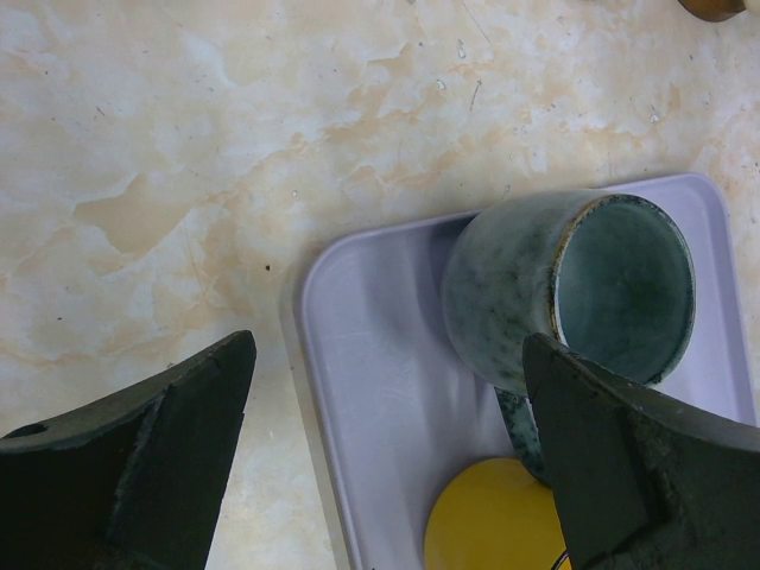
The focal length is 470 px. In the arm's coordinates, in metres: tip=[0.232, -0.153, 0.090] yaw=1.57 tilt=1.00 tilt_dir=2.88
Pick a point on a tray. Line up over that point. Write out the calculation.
Tray: at (410, 418)
Going straight down, the gripper lands at: (329, 338)
Gap right in the image ≈ 0.043 m
Gap up in the image ≈ -0.041 m
Image right, in the arm's axes = (cos(yaw), sin(yaw)) = (cos(1.57), sin(1.57)) = (0.001, 1.000)
Image up, in the arm's axes = (-sin(yaw), cos(yaw)) = (-1.000, 0.001)
Move = gap right * image right + gap up * image up = 0.043 * (0.001, 1.000) + (-0.041) * (-1.000, 0.001) = (0.041, 0.043) m
New position = tip + move = (0.232, -0.153) + (0.041, 0.043) = (0.273, -0.110) m
Distance to move = sqrt(0.041^2 + 0.043^2) = 0.059 m
Already lined up (within 0.02 m)? 0.059 >= 0.02, so no
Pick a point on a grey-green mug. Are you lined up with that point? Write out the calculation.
Grey-green mug: at (587, 267)
Going straight down, the gripper lands at: (329, 338)
Gap right in the image ≈ 0.124 m
Gap up in the image ≈ 0.035 m
Image right, in the arm's axes = (cos(yaw), sin(yaw)) = (cos(1.57), sin(1.57)) = (0.001, 1.000)
Image up, in the arm's axes = (-sin(yaw), cos(yaw)) = (-1.000, 0.001)
Move = gap right * image right + gap up * image up = 0.124 * (0.001, 1.000) + 0.035 * (-1.000, 0.001) = (-0.035, 0.124) m
New position = tip + move = (0.232, -0.153) + (-0.035, 0.124) = (0.197, -0.029) m
Distance to move = sqrt((-0.035)^2 + 0.124^2) = 0.129 m
Lined up (within 0.02 m)? 0.129 >= 0.02, so no
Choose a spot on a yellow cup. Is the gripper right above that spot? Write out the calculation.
Yellow cup: at (494, 519)
Going straight down, the gripper lands at: (329, 338)
Gap right in the image ≈ 0.062 m
Gap up in the image ≈ -0.077 m
Image right, in the arm's axes = (cos(yaw), sin(yaw)) = (cos(1.57), sin(1.57)) = (0.001, 1.000)
Image up, in the arm's axes = (-sin(yaw), cos(yaw)) = (-1.000, 0.001)
Move = gap right * image right + gap up * image up = 0.062 * (0.001, 1.000) + (-0.077) * (-1.000, 0.001) = (0.077, 0.062) m
New position = tip + move = (0.232, -0.153) + (0.077, 0.062) = (0.309, -0.091) m
Distance to move = sqrt(0.077^2 + 0.062^2) = 0.099 m
Lined up (within 0.02 m)? 0.099 >= 0.02, so no
